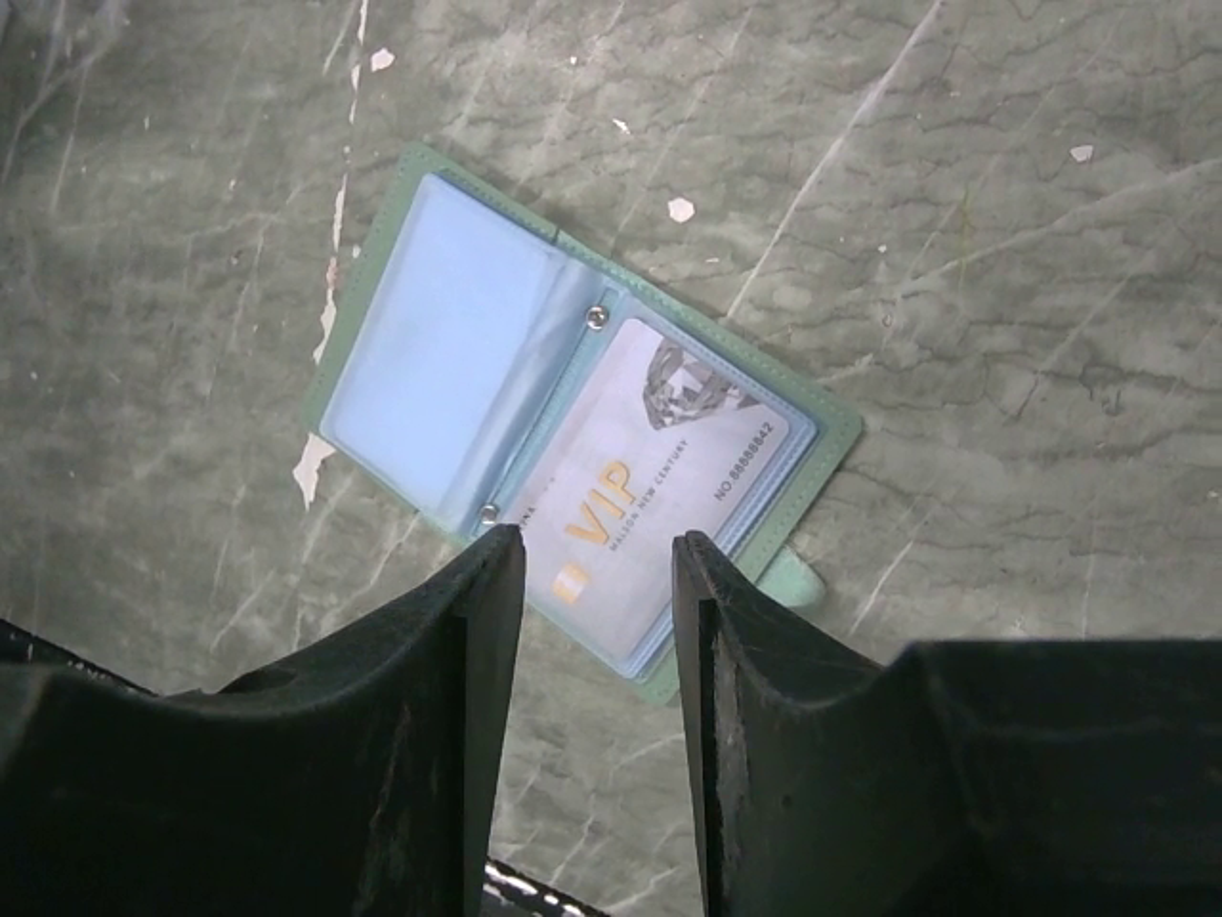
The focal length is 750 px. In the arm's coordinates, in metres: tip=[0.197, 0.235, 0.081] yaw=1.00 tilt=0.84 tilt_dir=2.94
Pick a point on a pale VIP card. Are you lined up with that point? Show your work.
Pale VIP card: pixel (659, 449)
Spot straight below the gripper: (700, 489)
Error right in the picture ≈ -0.011 m
Error up in the picture ≈ 0.010 m
Picture right, in the arm's axes = (cos(yaw), sin(yaw)) = (cos(1.00), sin(1.00)) = (0.540, 0.841)
Picture up, in the arm's axes = (-sin(yaw), cos(yaw)) = (-0.841, 0.540)
Move = error right × picture right + error up × picture up = -0.011 × (0.540, 0.841) + 0.010 × (-0.841, 0.540) = (-0.014, -0.004) m
Goal = tip + move = (0.197, 0.235) + (-0.014, -0.004) = (0.183, 0.231) m
Distance to move = √((-0.014)² + (-0.004)²) = 0.015 m
Lined up (within 0.02 m)? 0.015 < 0.02, so yes
